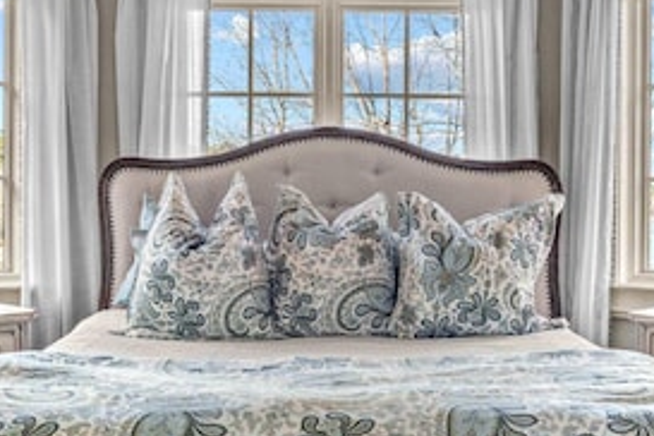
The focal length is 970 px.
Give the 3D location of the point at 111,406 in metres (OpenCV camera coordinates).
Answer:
(-0.42, 0.37, 1.89)

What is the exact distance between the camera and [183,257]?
10.7 ft

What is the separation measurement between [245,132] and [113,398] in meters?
2.67

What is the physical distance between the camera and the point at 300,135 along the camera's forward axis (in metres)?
4.15

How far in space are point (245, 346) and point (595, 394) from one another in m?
1.25

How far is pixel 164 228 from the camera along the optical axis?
3.41 m

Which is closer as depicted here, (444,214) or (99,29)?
(444,214)

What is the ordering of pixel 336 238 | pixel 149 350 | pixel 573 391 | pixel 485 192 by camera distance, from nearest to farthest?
pixel 573 391 → pixel 149 350 → pixel 336 238 → pixel 485 192

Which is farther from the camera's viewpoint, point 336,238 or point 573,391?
point 336,238

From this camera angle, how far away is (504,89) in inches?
171

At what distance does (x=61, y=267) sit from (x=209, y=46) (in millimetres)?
1209

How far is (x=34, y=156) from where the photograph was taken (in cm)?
407

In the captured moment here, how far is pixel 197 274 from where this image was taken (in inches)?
126

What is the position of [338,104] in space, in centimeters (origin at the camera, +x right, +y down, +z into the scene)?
(5, -52, 453)

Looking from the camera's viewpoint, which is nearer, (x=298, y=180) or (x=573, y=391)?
(x=573, y=391)

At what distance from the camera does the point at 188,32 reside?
14.2 feet

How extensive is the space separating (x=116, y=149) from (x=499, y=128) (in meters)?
1.70

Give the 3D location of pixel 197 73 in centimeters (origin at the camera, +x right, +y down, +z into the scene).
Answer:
(-58, -64, 439)

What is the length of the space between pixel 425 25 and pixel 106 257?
1.80m

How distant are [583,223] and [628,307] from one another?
1.36 feet

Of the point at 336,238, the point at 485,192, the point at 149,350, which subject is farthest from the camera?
the point at 485,192

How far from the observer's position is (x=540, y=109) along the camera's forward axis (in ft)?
14.7

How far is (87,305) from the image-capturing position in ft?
13.8
